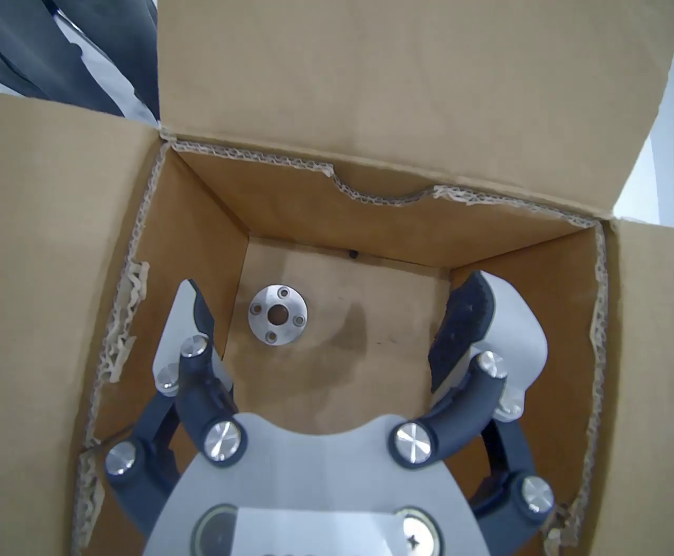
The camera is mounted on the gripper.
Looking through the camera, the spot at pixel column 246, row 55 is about 4.1 in away.
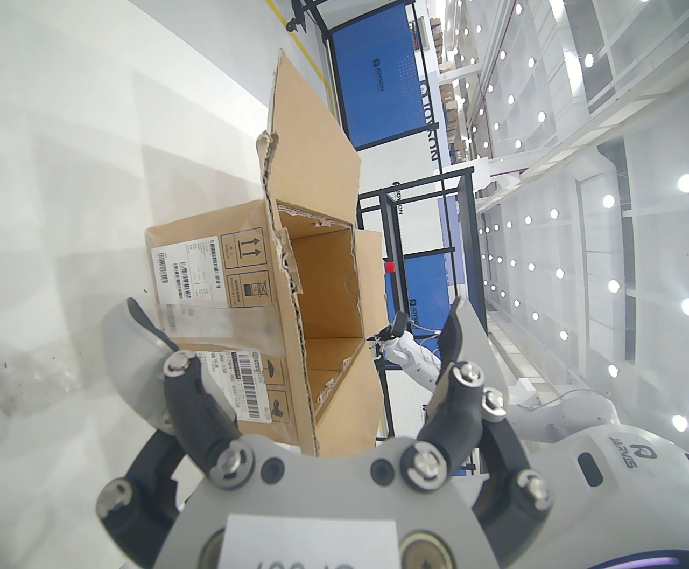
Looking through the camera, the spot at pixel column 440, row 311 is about 123.1 in away.
